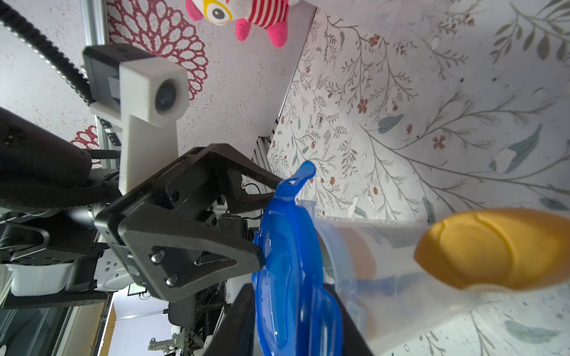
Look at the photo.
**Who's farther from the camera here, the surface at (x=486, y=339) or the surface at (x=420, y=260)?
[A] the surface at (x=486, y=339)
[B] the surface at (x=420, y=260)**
[A] the surface at (x=486, y=339)

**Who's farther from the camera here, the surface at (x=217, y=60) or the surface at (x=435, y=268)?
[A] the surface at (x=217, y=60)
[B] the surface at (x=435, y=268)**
[A] the surface at (x=217, y=60)

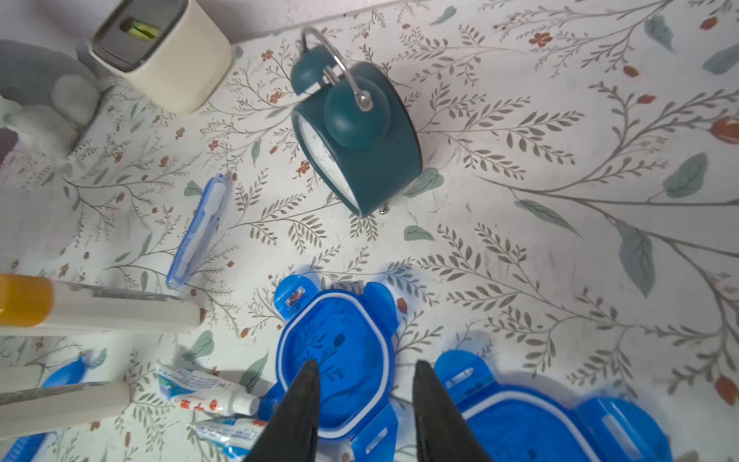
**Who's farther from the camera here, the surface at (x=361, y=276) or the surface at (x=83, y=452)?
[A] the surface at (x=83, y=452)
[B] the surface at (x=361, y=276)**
[A] the surface at (x=83, y=452)

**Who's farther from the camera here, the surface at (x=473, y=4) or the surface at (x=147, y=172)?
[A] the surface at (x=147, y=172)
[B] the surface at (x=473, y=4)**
[A] the surface at (x=147, y=172)

